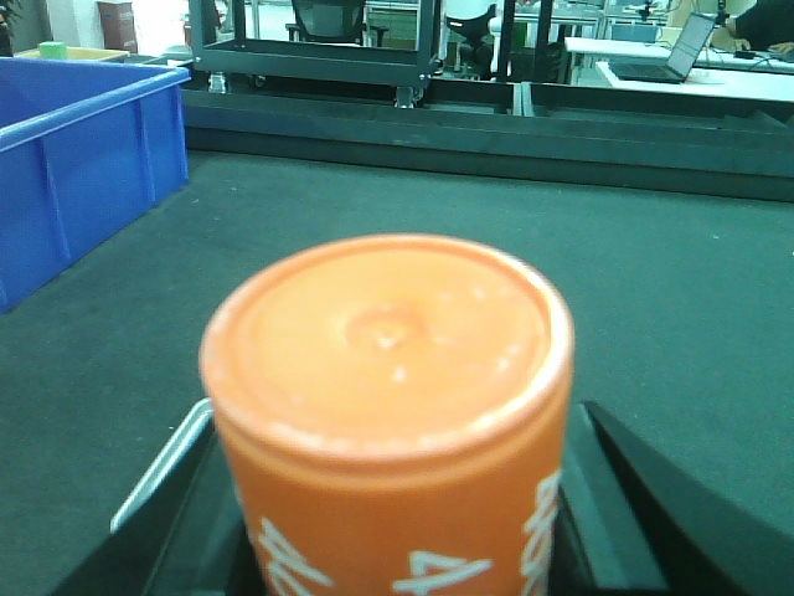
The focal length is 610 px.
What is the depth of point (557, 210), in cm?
94.1
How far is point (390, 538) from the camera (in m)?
0.07
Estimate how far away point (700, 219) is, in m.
0.93
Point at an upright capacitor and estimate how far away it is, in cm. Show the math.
Location: (386, 360)
Edge pixels: (215, 415), (566, 415)
Size in pixels = 566 − 215 = 351 px
True size ≈ 4.2 cm
Depth = focal length × true size ÷ size in pixels = 610 × 4.2 ÷ 351 = 7.3 cm
